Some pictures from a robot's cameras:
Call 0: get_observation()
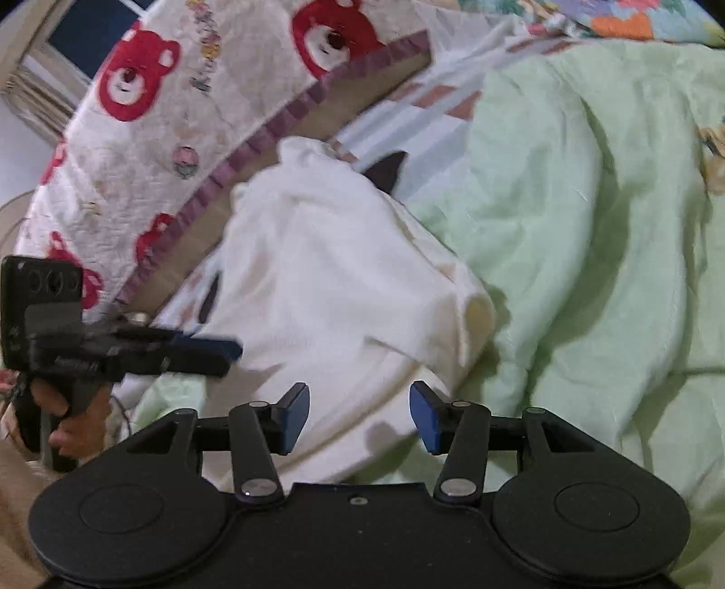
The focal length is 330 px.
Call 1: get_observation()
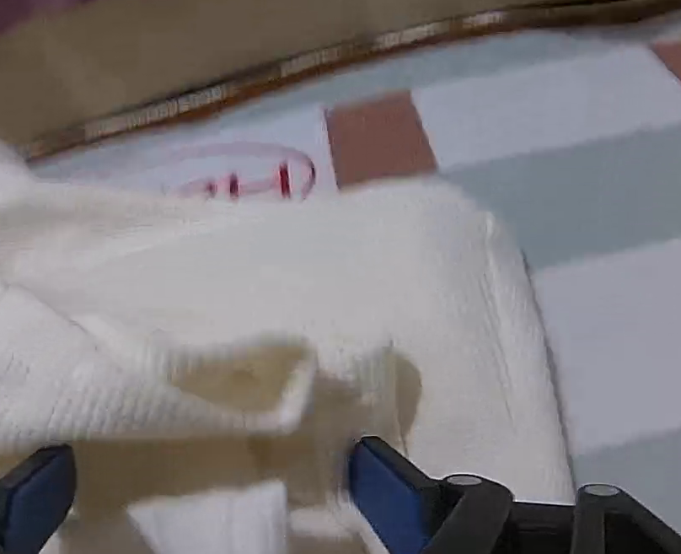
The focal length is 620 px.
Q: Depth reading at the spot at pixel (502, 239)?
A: 8.2 in
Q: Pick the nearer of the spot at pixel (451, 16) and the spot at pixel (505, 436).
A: the spot at pixel (505, 436)
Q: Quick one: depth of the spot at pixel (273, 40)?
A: 13.5 in
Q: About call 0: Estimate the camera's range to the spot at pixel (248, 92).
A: 22.6 in
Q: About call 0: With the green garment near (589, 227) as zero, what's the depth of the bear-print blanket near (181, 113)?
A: 16.9 in
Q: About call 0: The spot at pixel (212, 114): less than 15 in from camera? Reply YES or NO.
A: NO
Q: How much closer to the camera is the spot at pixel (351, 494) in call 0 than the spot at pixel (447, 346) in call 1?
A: 3.8 in
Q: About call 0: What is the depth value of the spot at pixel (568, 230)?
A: 5.6 in
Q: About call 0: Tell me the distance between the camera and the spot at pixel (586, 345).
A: 5.5 in
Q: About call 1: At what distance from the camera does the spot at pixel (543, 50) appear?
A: 12.2 in
